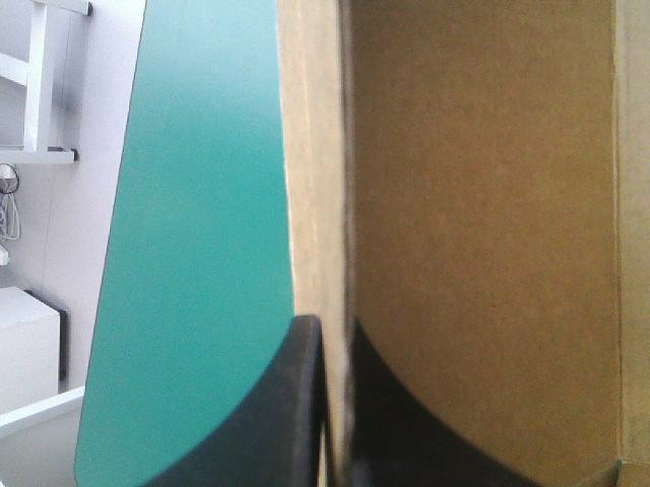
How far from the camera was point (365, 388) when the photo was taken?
0.273ft

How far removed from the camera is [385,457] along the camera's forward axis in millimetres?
64

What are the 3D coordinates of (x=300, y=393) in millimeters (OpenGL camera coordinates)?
(-3, -29, -83)

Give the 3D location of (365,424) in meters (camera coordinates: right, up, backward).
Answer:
(0.006, -0.030, -0.073)

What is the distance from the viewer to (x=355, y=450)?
6.6 centimetres

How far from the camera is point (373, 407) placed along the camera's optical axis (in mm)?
78

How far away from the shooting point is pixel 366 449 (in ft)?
0.217

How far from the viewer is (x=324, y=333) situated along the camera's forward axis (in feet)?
0.345

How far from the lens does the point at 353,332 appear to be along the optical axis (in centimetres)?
10.4

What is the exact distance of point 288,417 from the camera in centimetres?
7.5

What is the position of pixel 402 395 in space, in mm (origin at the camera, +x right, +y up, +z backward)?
(13, -29, -82)

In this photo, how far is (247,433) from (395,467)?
0.072 feet

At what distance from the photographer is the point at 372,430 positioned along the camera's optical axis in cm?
7.1

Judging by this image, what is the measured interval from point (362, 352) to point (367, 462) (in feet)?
0.109
